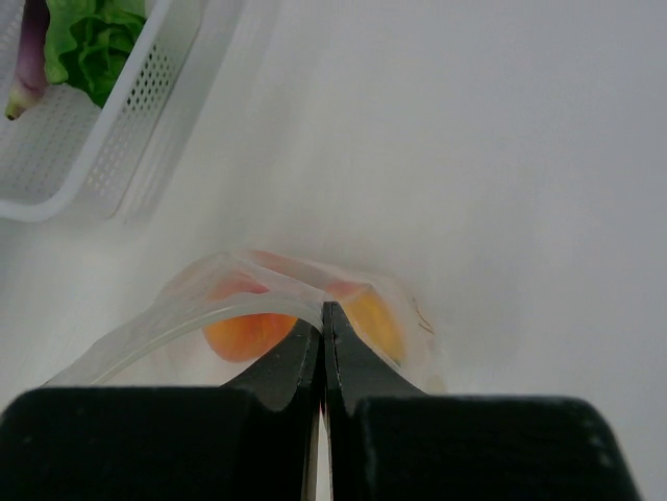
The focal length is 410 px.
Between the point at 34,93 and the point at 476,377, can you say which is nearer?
the point at 476,377

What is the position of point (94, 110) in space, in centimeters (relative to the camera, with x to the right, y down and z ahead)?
(-27.4, -16.5, 46.3)

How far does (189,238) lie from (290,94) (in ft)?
0.63

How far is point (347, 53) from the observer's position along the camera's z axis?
46.2cm

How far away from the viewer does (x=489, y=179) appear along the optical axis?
1.316ft

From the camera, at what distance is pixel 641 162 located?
392mm

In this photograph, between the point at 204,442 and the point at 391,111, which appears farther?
the point at 391,111

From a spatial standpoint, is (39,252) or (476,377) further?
(39,252)

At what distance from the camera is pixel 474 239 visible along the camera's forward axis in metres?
0.39

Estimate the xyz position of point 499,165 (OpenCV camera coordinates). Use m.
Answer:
(0.165, -0.088, 0.404)

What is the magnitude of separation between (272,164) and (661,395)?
1.332 feet

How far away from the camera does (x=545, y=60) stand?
1.429ft

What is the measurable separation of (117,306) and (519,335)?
0.38m

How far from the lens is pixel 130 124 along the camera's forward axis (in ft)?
1.29

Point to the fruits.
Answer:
(245,334)

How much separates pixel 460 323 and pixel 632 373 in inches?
5.71

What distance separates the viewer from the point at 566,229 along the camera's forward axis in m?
0.38

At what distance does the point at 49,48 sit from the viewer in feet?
1.26
